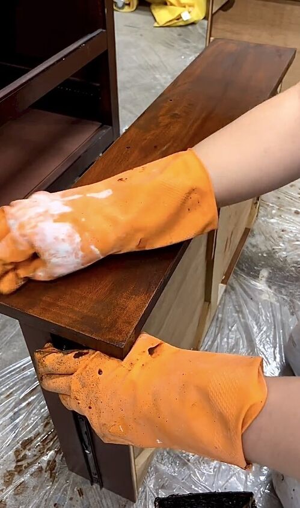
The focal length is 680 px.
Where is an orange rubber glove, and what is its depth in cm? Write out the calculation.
Position in the image: (161, 395)
Edges: (38, 373), (258, 411)
Apparent size = sqrt((258 - 38)**2 + (411 - 373)**2) = 223 px
Actual size ~ 26.0 cm
Distance = focal length * actual size / apparent size = 680 * 26.0 / 223 = 79.3 cm
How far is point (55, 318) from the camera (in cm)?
81.6
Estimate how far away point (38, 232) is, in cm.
81.1
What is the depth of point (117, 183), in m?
0.878
